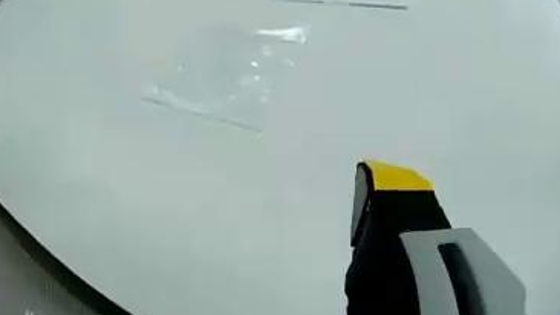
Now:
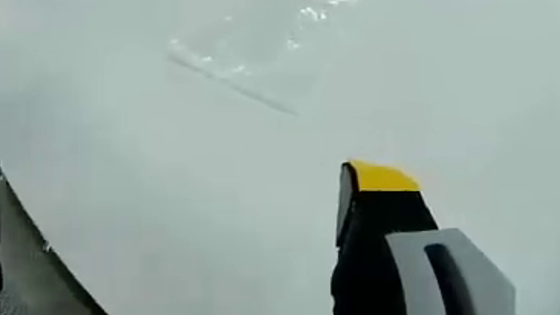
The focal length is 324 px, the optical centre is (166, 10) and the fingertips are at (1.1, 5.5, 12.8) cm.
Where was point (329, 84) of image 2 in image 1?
[288, 105]
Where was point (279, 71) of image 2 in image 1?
[243, 101]
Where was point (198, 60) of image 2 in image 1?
[167, 98]
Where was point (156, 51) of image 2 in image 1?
[130, 94]
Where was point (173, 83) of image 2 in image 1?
[149, 119]
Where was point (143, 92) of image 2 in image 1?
[123, 129]
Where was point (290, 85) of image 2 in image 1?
[255, 112]
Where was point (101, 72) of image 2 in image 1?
[84, 116]
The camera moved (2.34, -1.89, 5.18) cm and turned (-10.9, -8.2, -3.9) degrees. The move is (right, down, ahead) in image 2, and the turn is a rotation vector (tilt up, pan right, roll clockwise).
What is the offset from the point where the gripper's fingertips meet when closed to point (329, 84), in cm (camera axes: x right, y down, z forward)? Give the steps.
Same point in image 1: (288, 105)
Lens distortion: large, but it mostly cancels out here
Without the rotation = (288, 105) rotated by (10.9, 8.2, 3.9) degrees = (333, 55)
Parallax in y = 55 - 84 = -29 px
Pixels from centre = 55 - 10 = 45 px
Depth = (focal length * move down - pixels from centre * move ahead) / parallax = (324 * (-1.89) - 45 * 5.18) / (-29) = (-612.36 - 233.1) / (-29) = -845.46 / (-29) = 29.2 cm
Right of the camera: about 16.5 cm
Down from the camera: about 7.4 cm
Offset = (right, down, depth) - fingertips = (16.5, 7.4, 29.2) - (1.1, 5.5, 12.8) = (15.4, 1.9, 16.4) cm
Between the fingers? no
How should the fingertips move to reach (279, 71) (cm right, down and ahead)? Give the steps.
Same point in image 1: (243, 101)
Lens distortion: small
Without the rotation = (243, 101) rotated by (10.9, 8.2, 3.9) degrees = (286, 46)
Parallax in y = 46 - 71 = -25 px
Pixels from centre = 46 - 10 = 36 px
Depth = (focal length * move down - pixels from centre * move ahead) / parallax = (324 * (-1.89) - 36 * 5.18) / (-25) = (-612.36 - 186.48) / (-25) = -798.84 / (-25) = 32.0 cm
Right of the camera: about 11.7 cm
Down from the camera: about 6.3 cm
Offset = (right, down, depth) - fingertips = (11.7, 6.3, 32.0) - (1.1, 5.5, 12.8) = (10.6, 0.8, 19.2) cm
Between the fingers? no
